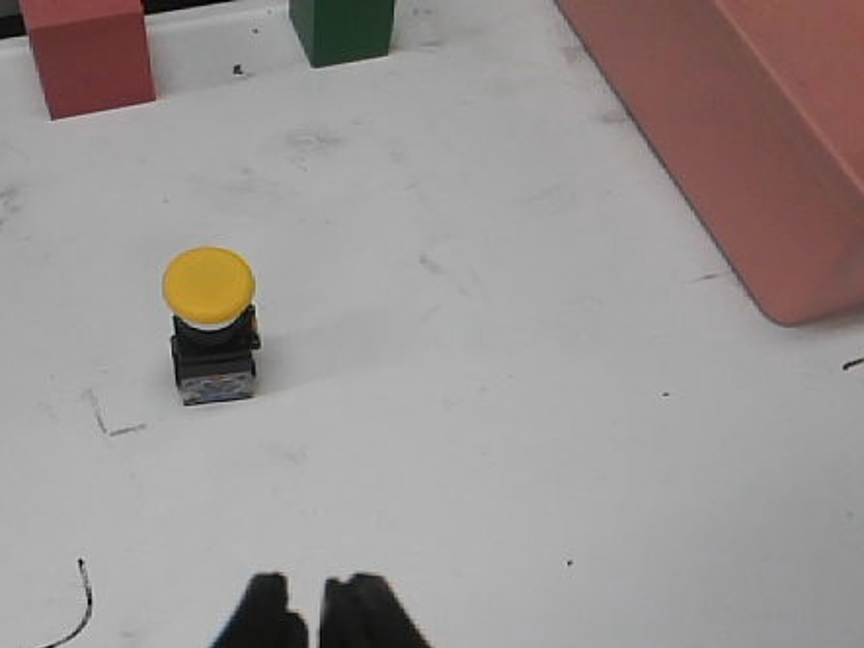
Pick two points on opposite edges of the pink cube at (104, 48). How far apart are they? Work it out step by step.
Real size: about 5.7 cm
Endpoints: (37, 60), (146, 42)
Apparent size = sqrt((146 - 37)^2 + (60 - 42)^2) = 110 px
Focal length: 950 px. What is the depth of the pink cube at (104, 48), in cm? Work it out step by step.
Depth = focal length * real size / apparent size = 950 * 5.7 / 110 = 49.2 cm
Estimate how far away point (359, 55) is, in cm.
56.4
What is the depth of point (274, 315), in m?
0.475
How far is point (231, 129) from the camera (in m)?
0.534
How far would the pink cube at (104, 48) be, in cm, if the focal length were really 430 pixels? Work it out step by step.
Depth = focal length * real size / apparent size = 430 * 5.7 / 110 = 22.3 cm
